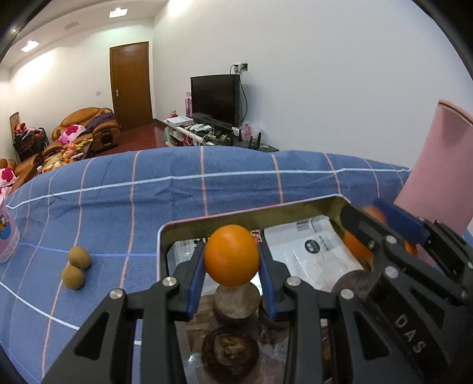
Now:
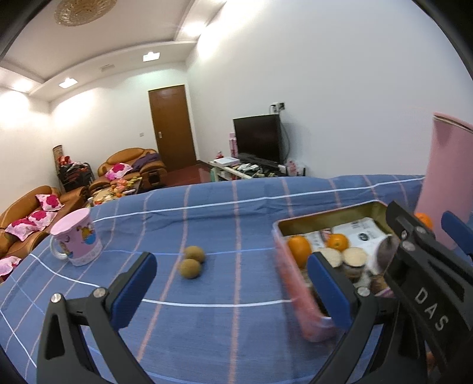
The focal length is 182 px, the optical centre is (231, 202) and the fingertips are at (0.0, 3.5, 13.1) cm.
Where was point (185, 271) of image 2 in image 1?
[67, 280]
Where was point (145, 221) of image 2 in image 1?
[49, 207]
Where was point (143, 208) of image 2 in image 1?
[47, 191]
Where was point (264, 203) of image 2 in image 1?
[168, 186]
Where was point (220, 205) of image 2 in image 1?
[115, 187]
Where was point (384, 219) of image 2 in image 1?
[341, 224]
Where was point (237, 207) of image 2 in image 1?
[134, 191]
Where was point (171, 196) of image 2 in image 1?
[73, 174]
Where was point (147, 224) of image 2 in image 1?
[50, 211]
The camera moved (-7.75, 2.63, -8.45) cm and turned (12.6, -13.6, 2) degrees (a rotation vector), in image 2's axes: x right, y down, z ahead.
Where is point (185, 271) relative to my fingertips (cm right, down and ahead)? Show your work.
Match in image 1: (67, 280)
Lens distortion: too large to triangulate
Depth ≈ 20.9 cm
Right of the camera ≈ -5.6 cm
Down from the camera ≈ 8.6 cm
Offset = (right, down, depth) - fingertips = (-5.6, 8.6, 20.9) - (0.0, 3.5, 13.1) = (-5.6, 5.1, 7.8) cm
Between the fingers? no
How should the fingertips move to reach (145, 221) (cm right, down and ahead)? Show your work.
Match in image 1: (49, 207)
Lens distortion: too large to triangulate
Depth ≈ 32.1 cm
Right of the camera ≈ -16.4 cm
Down from the camera ≈ 3.7 cm
Offset = (right, down, depth) - fingertips = (-16.4, 3.7, 32.1) - (0.0, 3.5, 13.1) = (-16.4, 0.2, 19.0) cm
Between the fingers? no
